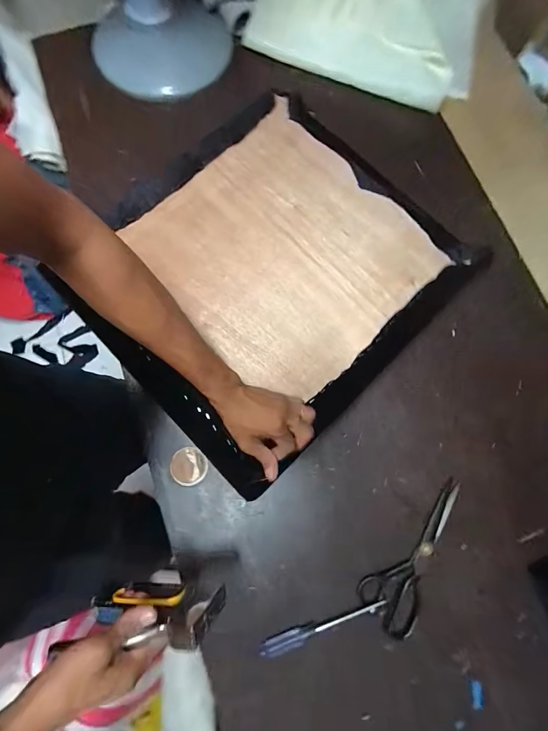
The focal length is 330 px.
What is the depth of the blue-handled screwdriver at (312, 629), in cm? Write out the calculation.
Opposite edges: (259, 653), (385, 600)
Physical size across the view ≈ 20.2 cm
Size in pixels = √((385 − 259)² + (653 − 600)²) = 137 px
Distance from the camera = focal length × physical size ÷ size in pixels = 330 × 20.2 ÷ 137 = 48.7 cm
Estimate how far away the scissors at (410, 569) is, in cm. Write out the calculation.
Opposite edges: (450, 478), (396, 640)
Physical size across the view ≈ 26.7 cm
Size in pixels = √((450 − 396)² + (640 − 478)²) = 171 px
Distance from the camera = focal length × physical size ÷ size in pixels = 330 × 26.7 ÷ 171 = 51.5 cm
